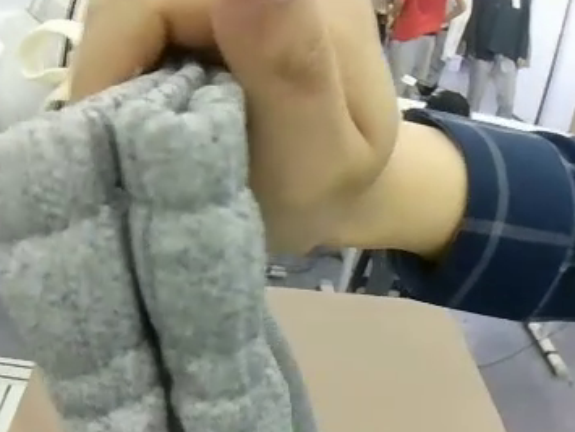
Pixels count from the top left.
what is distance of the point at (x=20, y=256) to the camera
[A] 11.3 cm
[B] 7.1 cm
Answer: [B] 7.1 cm
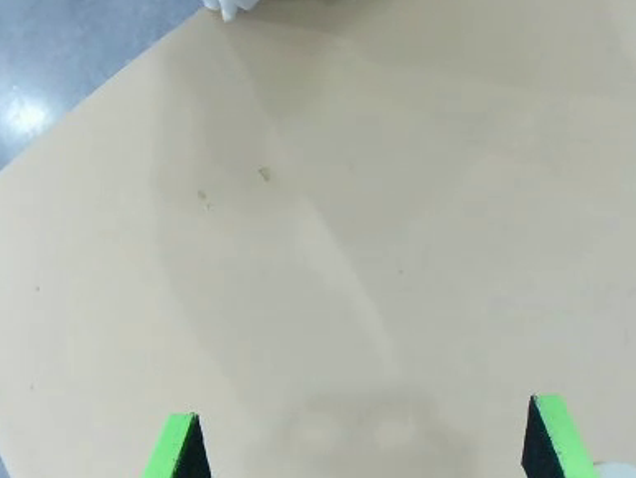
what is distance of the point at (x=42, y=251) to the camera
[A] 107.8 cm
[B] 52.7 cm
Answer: [B] 52.7 cm
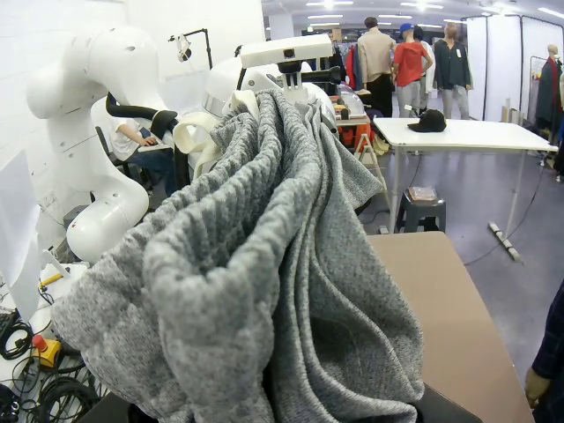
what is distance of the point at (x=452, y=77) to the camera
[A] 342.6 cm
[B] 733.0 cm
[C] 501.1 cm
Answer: [A] 342.6 cm
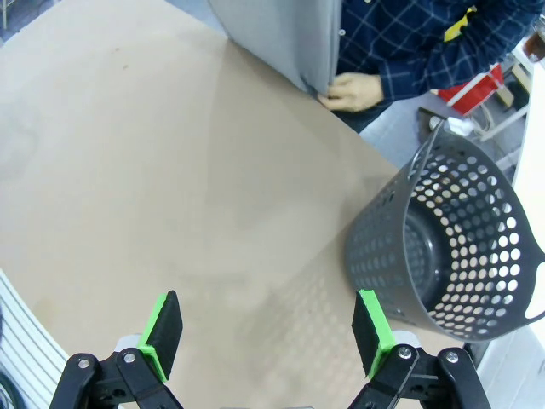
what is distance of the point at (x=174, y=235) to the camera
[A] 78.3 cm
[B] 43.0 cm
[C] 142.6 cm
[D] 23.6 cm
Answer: [B] 43.0 cm
